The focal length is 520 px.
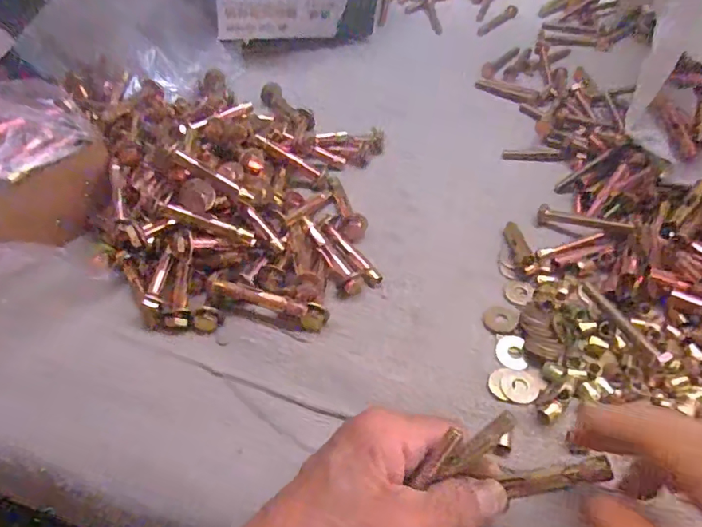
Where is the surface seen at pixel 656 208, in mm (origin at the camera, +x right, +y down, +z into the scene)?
(208, -38, 353)

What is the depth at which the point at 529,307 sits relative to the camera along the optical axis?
0.325 m

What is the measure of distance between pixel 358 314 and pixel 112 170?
0.201 meters

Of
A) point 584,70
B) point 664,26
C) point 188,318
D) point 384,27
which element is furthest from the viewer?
point 384,27

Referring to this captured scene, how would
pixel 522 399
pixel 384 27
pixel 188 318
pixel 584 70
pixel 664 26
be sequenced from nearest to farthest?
pixel 522 399 < pixel 188 318 < pixel 664 26 < pixel 584 70 < pixel 384 27

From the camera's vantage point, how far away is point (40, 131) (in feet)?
1.108

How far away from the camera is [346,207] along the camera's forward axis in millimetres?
386

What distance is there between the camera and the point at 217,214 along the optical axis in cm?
33.9

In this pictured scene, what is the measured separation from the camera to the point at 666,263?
12.90 inches

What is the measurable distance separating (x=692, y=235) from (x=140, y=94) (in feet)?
1.380

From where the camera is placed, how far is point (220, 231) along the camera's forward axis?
0.331 m

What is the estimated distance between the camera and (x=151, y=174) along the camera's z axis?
14.20 inches

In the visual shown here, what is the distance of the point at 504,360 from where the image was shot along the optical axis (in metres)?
0.307

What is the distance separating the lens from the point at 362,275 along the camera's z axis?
34.2 centimetres

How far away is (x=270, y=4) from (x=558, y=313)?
1.273 ft

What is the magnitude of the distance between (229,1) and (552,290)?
38.8 cm

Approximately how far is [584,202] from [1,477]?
19.59 inches

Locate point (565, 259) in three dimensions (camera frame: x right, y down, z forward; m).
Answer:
(0.143, -0.003, 0.345)

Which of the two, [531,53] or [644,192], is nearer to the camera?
[644,192]

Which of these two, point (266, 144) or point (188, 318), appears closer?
point (188, 318)

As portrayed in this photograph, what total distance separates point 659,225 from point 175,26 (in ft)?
1.505

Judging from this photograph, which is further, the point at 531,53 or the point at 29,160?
the point at 531,53

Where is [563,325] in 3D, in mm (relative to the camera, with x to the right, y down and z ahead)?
(129, 37, 315)
